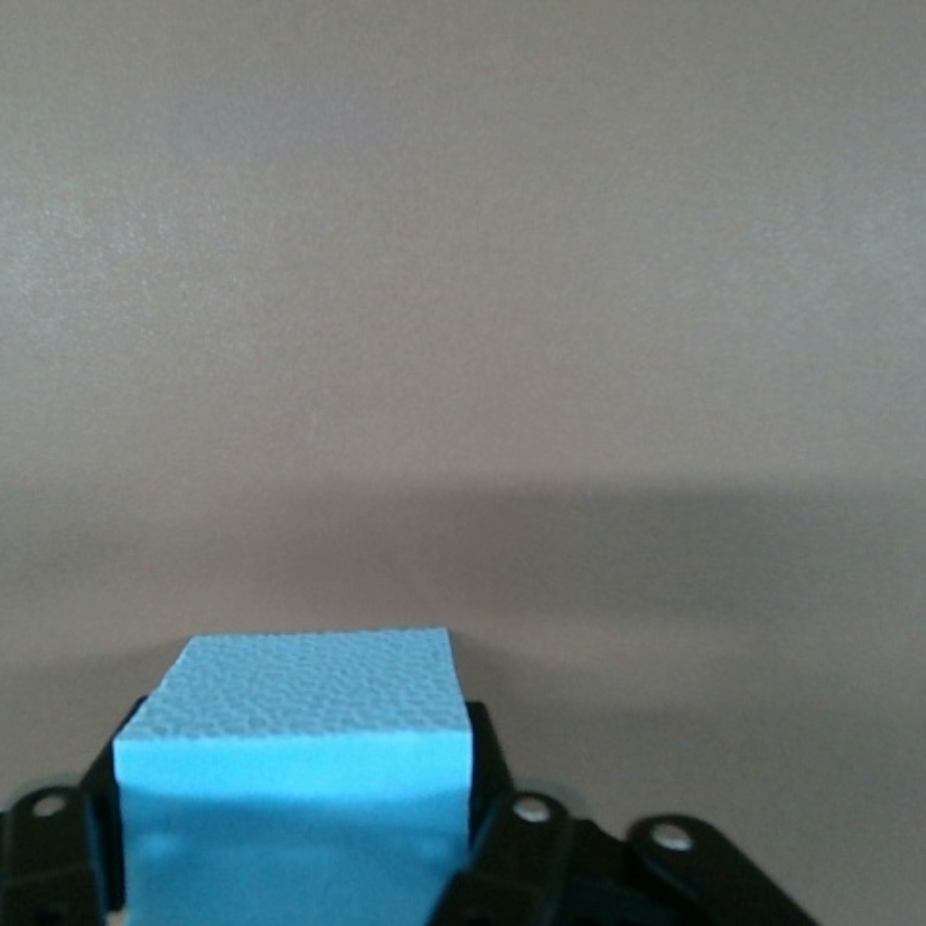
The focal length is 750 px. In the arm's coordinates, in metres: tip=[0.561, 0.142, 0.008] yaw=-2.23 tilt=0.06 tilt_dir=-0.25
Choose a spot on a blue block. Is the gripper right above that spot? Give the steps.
Blue block: pixel (294, 772)
Spot straight below the gripper: (316, 737)
Offset right in the picture ≈ -0.001 m
Offset up in the picture ≈ 0.012 m (measured parallel to the ground, though from here the point appears below the landing spot)
Picture right, in the arm's axes = (cos(yaw), sin(yaw)) = (cos(-2.23), sin(-2.23)) = (-0.612, -0.790)
Picture up, in the arm's axes = (-sin(yaw), cos(yaw)) = (0.790, -0.612)
Move = offset right × picture right + offset up × picture up = -0.001 × (-0.612, -0.790) + 0.012 × (0.790, -0.612) = (0.010, -0.007) m
New position = tip + move = (0.561, 0.142) + (0.010, -0.007) = (0.571, 0.135) m
Distance to move = √(0.010² + (-0.007)²) = 0.012 m
Lined up (within 0.02 m)? 0.012 < 0.02, so yes
